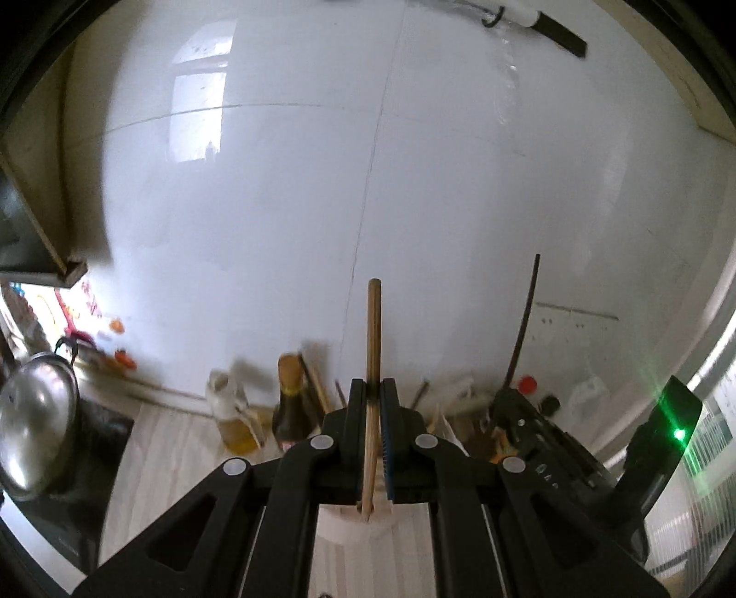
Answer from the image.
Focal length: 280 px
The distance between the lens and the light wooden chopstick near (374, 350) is 0.130 m.
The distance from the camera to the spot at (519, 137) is 0.217 m.
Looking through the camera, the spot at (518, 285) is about 0.334 m away.
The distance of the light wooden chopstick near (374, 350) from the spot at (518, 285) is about 0.285 m.
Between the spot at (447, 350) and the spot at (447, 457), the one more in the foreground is the spot at (447, 457).
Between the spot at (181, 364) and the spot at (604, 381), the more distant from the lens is the spot at (604, 381).
